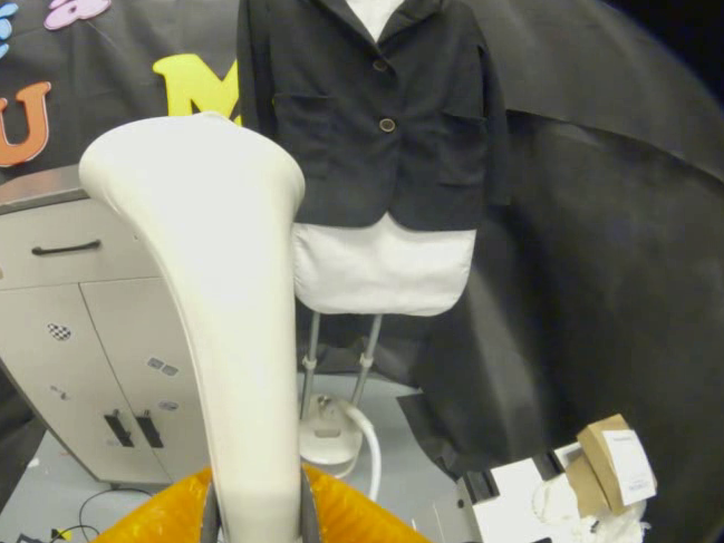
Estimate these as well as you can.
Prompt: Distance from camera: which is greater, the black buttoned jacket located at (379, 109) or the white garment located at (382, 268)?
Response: white garment

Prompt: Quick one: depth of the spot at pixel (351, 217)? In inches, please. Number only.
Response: 21.8

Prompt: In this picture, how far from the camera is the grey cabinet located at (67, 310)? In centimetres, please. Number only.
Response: 41.0

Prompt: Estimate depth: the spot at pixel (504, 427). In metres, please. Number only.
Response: 1.028

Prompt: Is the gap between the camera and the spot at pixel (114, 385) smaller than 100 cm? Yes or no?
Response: Yes.

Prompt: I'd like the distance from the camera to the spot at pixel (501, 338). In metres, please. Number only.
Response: 1.085

